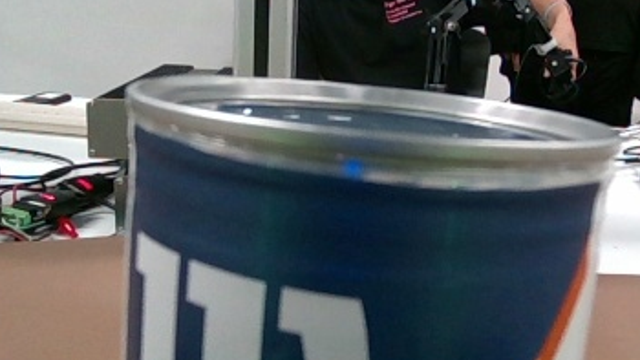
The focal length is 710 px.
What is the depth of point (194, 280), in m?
0.085
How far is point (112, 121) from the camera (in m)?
0.613
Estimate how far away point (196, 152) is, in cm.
8.3
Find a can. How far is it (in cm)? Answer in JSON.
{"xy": [362, 280], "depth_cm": 8.1}
